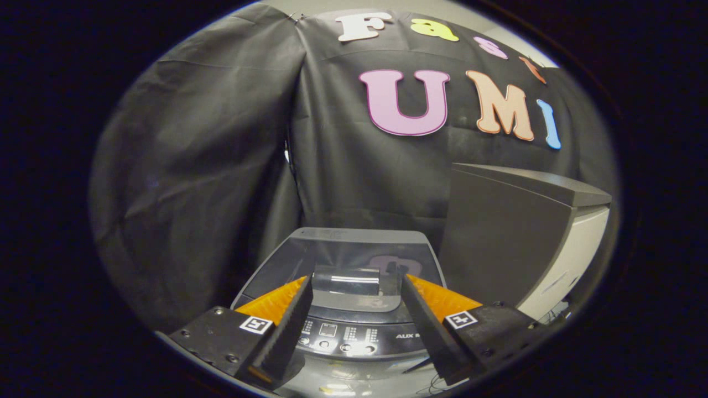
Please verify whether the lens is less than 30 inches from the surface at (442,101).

yes

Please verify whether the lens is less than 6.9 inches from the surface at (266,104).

no

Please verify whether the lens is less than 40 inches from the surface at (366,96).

yes

